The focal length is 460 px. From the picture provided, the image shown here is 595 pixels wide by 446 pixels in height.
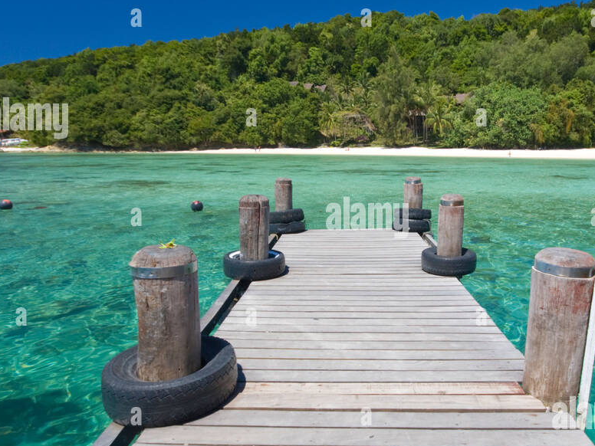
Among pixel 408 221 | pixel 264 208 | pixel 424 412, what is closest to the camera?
pixel 424 412

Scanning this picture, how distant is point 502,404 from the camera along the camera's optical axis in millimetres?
3361

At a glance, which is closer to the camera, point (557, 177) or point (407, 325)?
point (407, 325)

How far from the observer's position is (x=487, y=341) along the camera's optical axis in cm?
457

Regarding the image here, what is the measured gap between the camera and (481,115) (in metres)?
53.2

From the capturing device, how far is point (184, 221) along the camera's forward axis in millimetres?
16249

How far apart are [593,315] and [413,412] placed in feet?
4.97

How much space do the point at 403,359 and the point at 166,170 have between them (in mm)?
37559

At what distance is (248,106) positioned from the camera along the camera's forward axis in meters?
76.1

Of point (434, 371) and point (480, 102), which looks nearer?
point (434, 371)

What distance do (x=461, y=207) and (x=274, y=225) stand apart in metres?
4.88

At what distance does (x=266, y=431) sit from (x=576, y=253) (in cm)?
256

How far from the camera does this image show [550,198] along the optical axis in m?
19.1

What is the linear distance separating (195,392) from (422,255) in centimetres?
493

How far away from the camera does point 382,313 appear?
5586 millimetres

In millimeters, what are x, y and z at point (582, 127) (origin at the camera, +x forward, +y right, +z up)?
(49160, 32268, 10897)

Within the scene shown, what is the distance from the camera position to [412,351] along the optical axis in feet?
14.7

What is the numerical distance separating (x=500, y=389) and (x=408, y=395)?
0.78m

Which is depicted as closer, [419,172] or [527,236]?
[527,236]

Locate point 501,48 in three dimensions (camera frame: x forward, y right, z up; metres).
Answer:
(68.96, 31.26, 26.67)

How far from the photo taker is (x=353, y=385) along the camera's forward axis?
12.9ft

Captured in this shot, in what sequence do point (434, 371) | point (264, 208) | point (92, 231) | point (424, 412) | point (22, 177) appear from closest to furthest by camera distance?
point (424, 412) → point (434, 371) → point (264, 208) → point (92, 231) → point (22, 177)

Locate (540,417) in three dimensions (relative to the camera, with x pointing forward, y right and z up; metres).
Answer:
(3.16, 1.82, -1.46)
